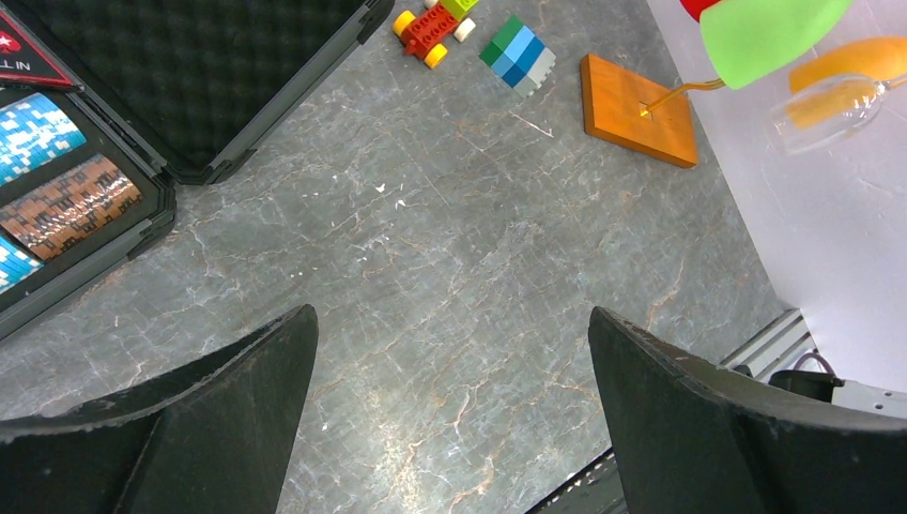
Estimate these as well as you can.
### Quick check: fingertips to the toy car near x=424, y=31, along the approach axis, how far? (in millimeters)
I'd say 431 mm.

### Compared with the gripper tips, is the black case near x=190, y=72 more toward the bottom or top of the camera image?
The black case near x=190, y=72 is nearer the top of the camera image than the gripper tips.

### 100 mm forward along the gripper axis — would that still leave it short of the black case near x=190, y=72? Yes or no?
Yes.

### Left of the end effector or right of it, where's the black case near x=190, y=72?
Left, that's it.

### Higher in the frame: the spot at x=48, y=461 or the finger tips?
The finger tips are higher in the frame.

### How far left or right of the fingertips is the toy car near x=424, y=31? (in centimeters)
My estimate is 3.5 cm left.

